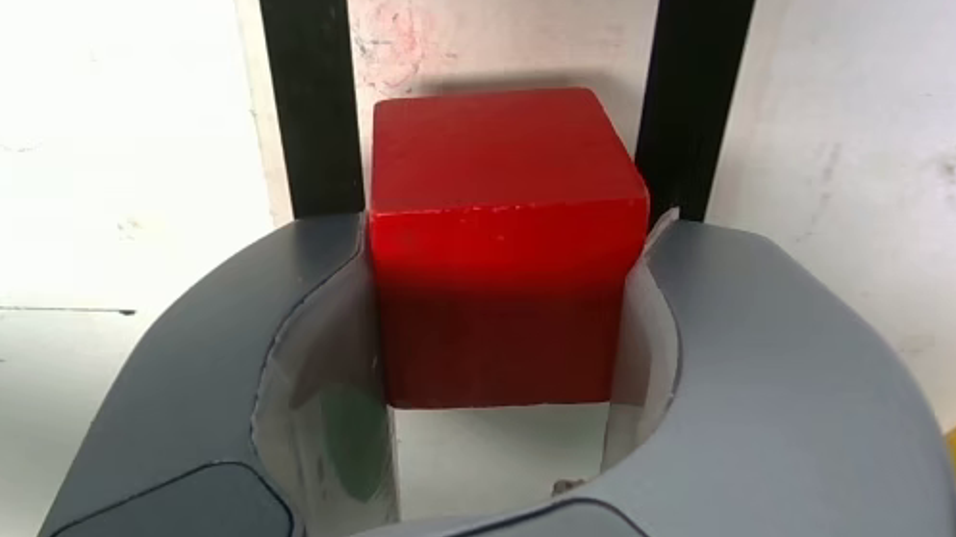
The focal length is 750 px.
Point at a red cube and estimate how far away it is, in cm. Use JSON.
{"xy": [510, 203], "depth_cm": 10.5}
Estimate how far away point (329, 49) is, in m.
0.16
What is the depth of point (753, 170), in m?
0.17
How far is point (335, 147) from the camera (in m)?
0.17
